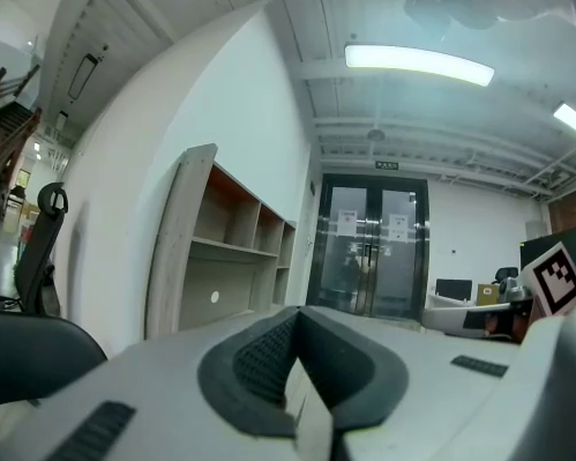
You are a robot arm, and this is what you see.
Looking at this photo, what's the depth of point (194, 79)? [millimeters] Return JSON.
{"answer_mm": 414}
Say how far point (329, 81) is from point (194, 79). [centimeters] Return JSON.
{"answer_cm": 158.6}
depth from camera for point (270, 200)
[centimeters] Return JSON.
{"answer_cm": 108.0}
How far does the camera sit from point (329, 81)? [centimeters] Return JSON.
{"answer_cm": 139.6}
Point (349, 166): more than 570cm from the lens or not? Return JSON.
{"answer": false}
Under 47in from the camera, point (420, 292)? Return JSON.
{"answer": false}
